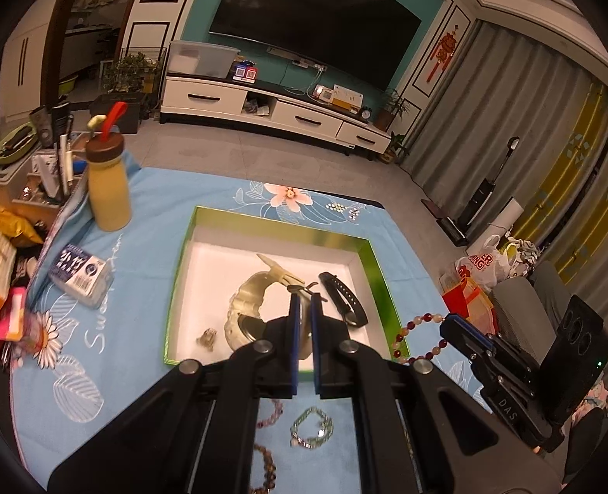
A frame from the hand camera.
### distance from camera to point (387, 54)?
155.1 centimeters

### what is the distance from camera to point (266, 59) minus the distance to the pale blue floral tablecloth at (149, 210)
112.5 centimeters

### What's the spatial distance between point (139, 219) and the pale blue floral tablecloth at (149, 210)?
2.6 centimeters

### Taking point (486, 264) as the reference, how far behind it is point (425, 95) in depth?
108.5 centimeters

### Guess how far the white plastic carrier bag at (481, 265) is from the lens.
96.0 centimeters

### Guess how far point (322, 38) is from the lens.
136.2 centimeters

